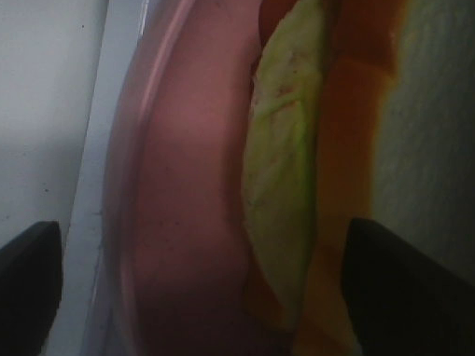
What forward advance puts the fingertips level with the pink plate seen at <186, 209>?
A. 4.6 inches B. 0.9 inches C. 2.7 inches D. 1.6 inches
D
